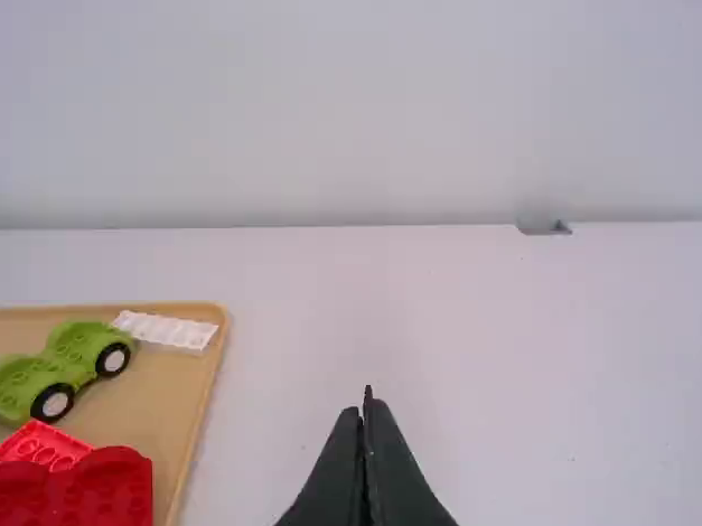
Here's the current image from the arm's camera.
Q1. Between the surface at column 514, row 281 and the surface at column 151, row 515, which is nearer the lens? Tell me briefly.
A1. The surface at column 151, row 515.

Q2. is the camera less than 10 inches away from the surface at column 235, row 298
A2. no

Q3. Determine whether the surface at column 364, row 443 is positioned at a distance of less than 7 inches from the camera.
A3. yes

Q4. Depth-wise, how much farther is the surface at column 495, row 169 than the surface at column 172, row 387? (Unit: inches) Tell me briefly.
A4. 8.8 inches.

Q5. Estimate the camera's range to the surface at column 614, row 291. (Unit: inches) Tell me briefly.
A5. Around 17.4 inches.

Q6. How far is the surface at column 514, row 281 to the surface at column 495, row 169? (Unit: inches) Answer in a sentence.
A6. It's about 6.9 inches.

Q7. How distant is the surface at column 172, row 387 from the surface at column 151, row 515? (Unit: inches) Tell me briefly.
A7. Roughly 4.2 inches in a straight line.

